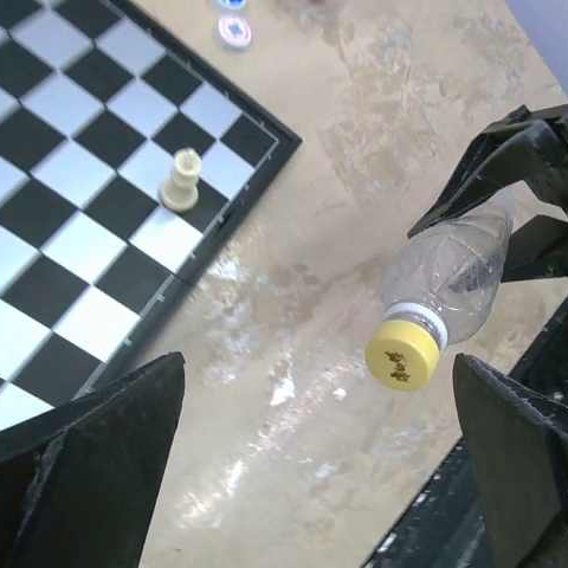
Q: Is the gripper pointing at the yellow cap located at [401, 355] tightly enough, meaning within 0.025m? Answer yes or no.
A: No.
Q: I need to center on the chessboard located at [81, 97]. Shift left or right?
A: left
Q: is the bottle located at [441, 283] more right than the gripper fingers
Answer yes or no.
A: Yes.
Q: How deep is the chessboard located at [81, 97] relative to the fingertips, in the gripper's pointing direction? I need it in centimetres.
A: 22.8
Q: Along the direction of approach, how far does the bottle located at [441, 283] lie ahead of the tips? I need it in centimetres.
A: 6.4
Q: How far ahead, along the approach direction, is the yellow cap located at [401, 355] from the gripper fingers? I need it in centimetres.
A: 2.4
